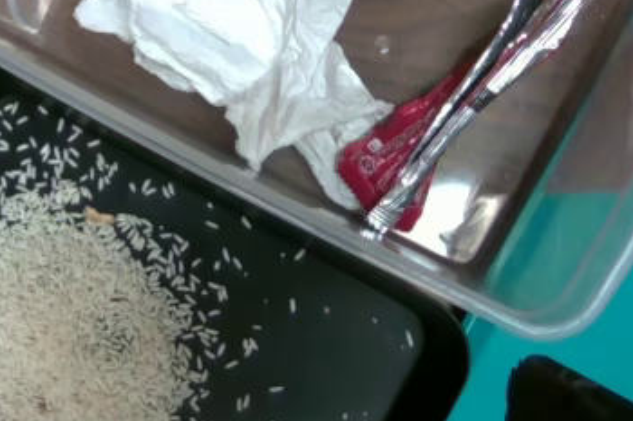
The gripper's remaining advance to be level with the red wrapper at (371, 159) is 170 mm.
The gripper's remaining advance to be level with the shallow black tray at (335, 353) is 143 mm.
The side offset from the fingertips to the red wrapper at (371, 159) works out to 63 mm right.
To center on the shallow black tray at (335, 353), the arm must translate right.
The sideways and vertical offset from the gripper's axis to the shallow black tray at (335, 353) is 50 mm right and 128 mm down.
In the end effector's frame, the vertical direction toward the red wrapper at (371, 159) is down.
